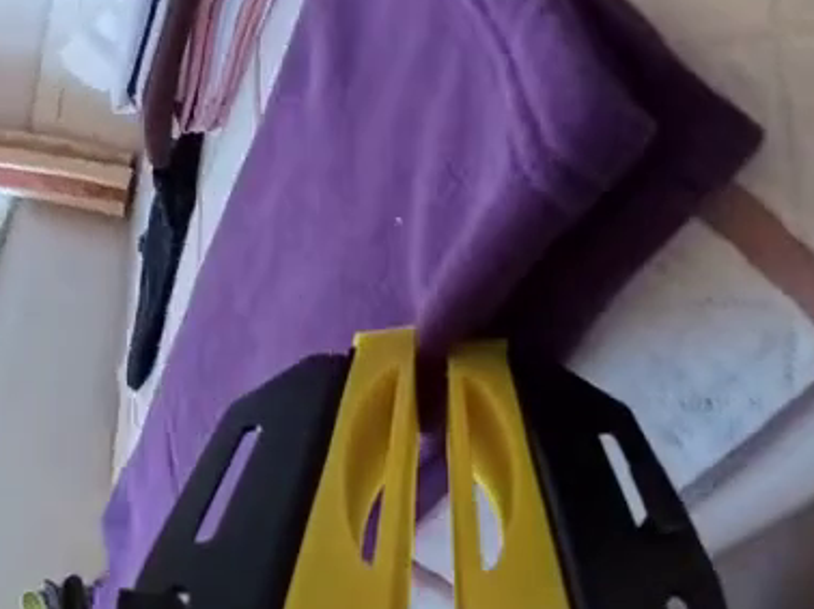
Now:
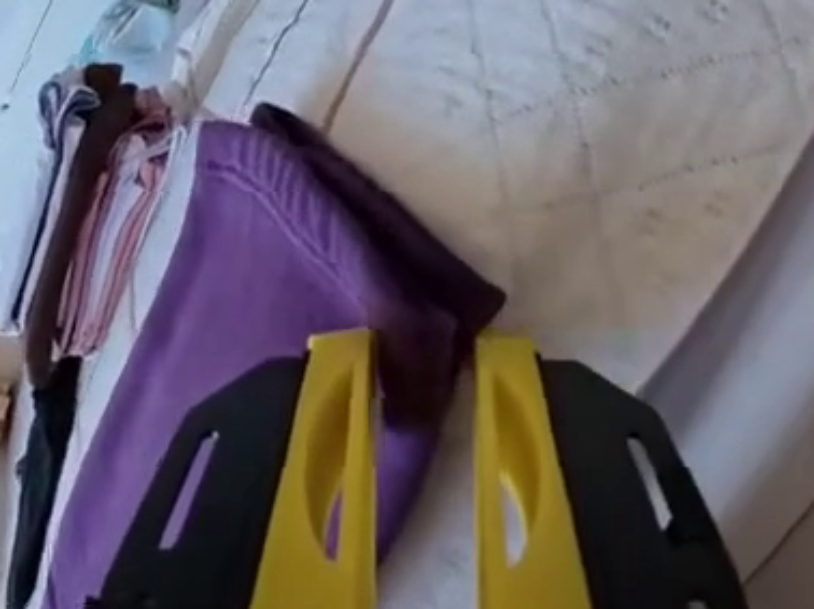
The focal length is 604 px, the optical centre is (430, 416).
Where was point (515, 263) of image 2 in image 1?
[782, 97]
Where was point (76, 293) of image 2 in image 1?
[196, 67]
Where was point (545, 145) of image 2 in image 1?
out of view
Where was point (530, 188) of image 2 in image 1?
[809, 4]
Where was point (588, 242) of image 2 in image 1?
out of view
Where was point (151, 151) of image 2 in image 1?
out of view
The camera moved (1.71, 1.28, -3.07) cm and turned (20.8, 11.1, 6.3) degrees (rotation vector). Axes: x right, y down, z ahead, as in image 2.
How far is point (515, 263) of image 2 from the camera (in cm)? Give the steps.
In image 1: (782, 97)
Lens distortion: too large to triangulate
Depth by eye: about 14.9 cm
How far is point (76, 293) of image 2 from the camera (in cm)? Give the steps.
In image 1: (196, 67)
Lens distortion: too large to triangulate
Depth by eye: about 50.8 cm
